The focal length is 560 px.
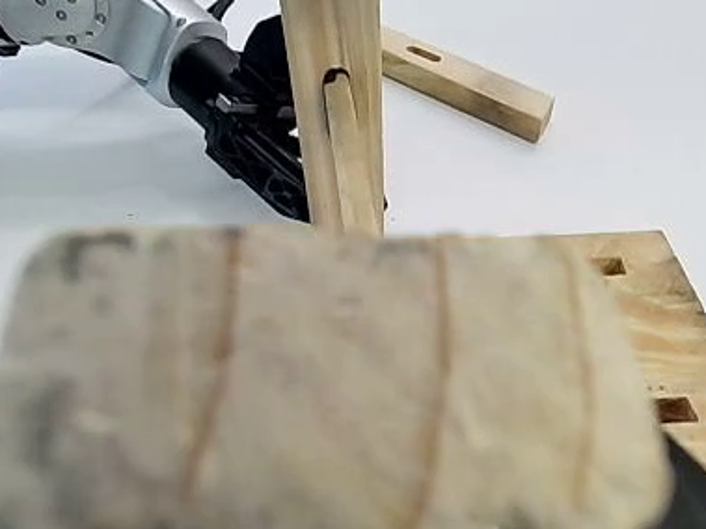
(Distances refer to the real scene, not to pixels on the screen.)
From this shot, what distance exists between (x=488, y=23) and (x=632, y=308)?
306 millimetres

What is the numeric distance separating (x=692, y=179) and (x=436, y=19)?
0.815 feet

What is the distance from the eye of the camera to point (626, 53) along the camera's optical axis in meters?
0.455

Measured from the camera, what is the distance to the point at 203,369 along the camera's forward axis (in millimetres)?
57

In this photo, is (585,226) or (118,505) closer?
(118,505)

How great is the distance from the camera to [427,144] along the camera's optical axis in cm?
39.6

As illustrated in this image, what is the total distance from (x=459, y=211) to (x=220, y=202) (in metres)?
0.154

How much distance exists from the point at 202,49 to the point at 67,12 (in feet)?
0.256

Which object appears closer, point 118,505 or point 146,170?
point 118,505

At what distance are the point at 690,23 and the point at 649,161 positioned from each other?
181 millimetres

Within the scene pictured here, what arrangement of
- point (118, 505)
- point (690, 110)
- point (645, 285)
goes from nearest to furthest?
point (118, 505) → point (645, 285) → point (690, 110)

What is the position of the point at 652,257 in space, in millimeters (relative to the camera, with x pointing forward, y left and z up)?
(308, -165, 3)

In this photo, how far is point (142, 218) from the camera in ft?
1.179

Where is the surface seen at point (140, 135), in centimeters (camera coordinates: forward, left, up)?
(40.7, 15.1, 9.2)

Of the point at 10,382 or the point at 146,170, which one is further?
the point at 146,170

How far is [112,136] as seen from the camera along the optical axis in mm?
405

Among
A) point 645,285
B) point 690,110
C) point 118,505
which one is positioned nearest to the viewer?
point 118,505

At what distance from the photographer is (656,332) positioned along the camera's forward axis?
0.916 feet

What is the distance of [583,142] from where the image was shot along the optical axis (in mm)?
398

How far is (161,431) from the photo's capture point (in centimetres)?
5.6

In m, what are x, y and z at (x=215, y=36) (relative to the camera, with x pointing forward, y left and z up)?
(0.353, 0.085, 0.142)

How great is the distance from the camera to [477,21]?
0.488 m

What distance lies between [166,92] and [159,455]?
13.22 inches
